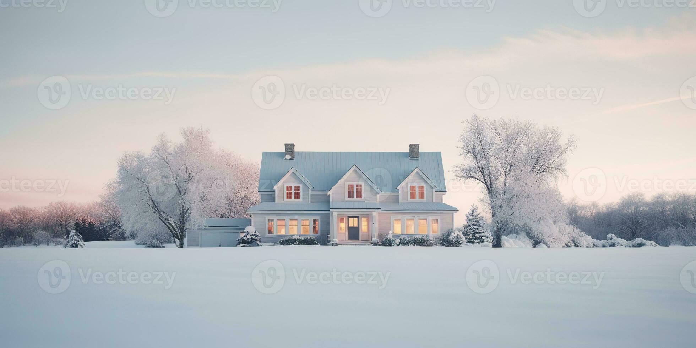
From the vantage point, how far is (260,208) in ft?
119

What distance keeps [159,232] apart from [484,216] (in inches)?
1046

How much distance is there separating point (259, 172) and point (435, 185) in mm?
21024

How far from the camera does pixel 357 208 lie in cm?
3559

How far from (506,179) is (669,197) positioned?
96.0 ft

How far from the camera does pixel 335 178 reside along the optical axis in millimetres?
39844

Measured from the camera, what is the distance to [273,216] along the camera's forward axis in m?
36.4

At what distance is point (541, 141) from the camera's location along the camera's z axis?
35.9 meters

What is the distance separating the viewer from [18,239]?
1686 inches

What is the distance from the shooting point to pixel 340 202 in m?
37.2

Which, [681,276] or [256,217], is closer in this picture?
[681,276]

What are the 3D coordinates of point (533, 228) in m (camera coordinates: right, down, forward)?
(13.29, 3.88, 33.47)

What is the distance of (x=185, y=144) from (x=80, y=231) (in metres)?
16.7

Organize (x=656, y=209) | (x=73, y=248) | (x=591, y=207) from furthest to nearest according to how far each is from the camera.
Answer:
1. (x=591, y=207)
2. (x=656, y=209)
3. (x=73, y=248)

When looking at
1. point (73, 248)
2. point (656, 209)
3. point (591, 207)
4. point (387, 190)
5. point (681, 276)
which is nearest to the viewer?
point (681, 276)

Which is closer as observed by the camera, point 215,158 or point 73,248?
point 73,248

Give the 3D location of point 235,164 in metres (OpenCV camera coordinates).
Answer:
(-12.21, -0.98, 50.78)

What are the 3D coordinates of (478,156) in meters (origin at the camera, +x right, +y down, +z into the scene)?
(10.02, -1.33, 36.00)

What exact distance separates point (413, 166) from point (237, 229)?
15797mm

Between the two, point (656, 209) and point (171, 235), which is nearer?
point (171, 235)

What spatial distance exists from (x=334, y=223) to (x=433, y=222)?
785cm

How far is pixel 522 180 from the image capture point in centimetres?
3341

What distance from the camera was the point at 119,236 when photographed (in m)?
50.5
